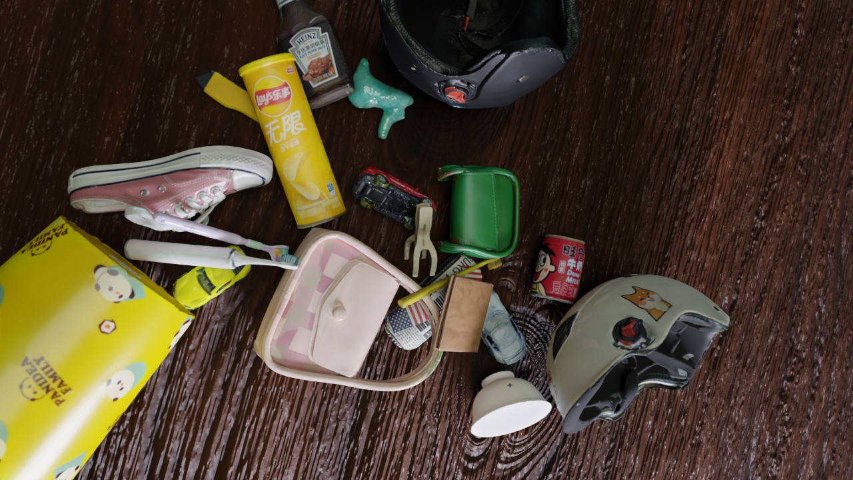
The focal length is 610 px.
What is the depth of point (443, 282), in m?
0.82
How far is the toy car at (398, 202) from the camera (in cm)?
84.3
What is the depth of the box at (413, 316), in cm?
86.9
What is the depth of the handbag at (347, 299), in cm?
80.6
